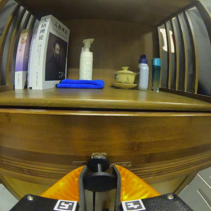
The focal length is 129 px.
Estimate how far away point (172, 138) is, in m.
0.160
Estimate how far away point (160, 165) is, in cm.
17.2
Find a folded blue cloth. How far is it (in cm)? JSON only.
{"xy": [80, 83], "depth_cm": 37.1}
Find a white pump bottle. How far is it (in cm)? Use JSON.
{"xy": [85, 60], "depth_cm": 38.8}
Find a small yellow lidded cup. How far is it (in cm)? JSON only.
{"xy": [125, 76], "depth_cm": 38.7}
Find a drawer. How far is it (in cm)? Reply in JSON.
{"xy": [96, 140], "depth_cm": 15.4}
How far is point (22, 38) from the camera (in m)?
0.282
